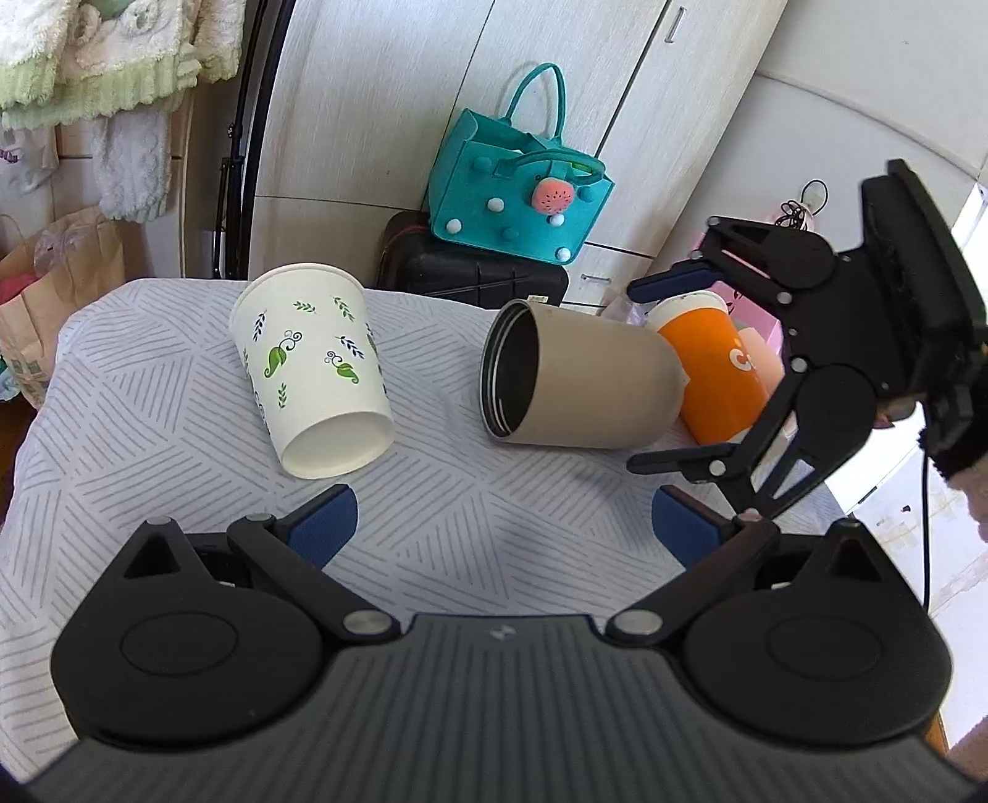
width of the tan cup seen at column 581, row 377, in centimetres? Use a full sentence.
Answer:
The span of the tan cup seen at column 581, row 377 from edge to edge is 7.2 centimetres.
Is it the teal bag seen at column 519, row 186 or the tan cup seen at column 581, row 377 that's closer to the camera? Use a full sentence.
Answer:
Between the teal bag seen at column 519, row 186 and the tan cup seen at column 581, row 377, the one closer to the camera is the tan cup.
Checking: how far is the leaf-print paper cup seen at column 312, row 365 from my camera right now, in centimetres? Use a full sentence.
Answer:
The leaf-print paper cup seen at column 312, row 365 is at a depth of 17.1 centimetres.
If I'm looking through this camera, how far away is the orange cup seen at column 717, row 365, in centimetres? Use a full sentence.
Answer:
The depth of the orange cup seen at column 717, row 365 is 30.7 centimetres.
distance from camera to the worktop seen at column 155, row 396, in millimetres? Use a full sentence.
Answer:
Along the camera's viewing axis, the worktop seen at column 155, row 396 is 182 millimetres out.
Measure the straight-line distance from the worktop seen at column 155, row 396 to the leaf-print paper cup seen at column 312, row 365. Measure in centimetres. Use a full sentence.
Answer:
Taking depth into account, the worktop seen at column 155, row 396 and the leaf-print paper cup seen at column 312, row 365 are 9.9 centimetres apart.
